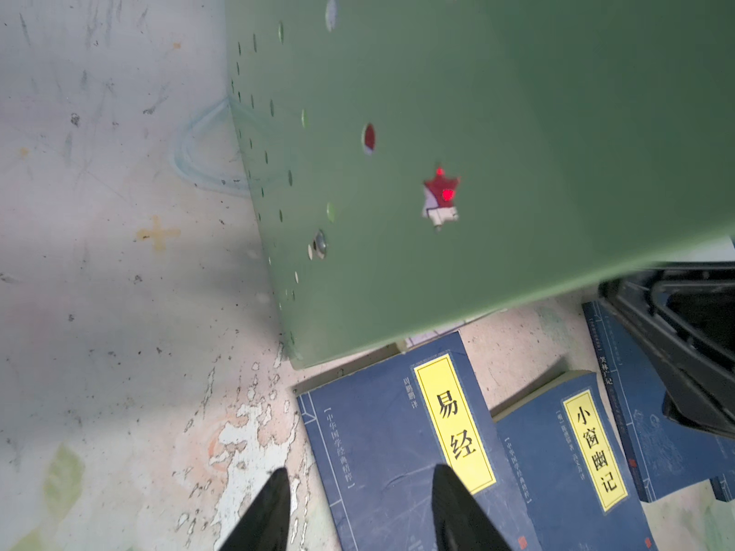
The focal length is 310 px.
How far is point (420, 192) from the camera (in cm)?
5.4
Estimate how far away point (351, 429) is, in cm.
20.4
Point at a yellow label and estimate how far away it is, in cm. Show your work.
Position in the image: (438, 379)
Edge pixels: (436, 432), (473, 419)
Size in pixels = √((473 − 436)² + (432 − 419)²) = 39 px
Physical size ≈ 2.9 cm
Depth = focal length × physical size ÷ size in pixels = 310 × 2.9 ÷ 39 = 23.1 cm
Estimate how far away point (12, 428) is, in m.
0.154
